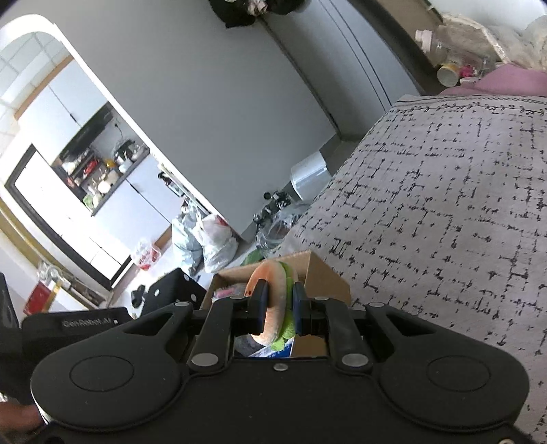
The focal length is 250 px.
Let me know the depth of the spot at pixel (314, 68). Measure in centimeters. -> 123.1
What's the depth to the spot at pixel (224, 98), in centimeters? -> 117.0
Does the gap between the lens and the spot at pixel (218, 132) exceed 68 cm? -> yes
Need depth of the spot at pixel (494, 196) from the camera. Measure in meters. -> 0.230
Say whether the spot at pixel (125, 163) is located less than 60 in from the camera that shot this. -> no
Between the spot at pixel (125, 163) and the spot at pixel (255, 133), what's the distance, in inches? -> 58.4
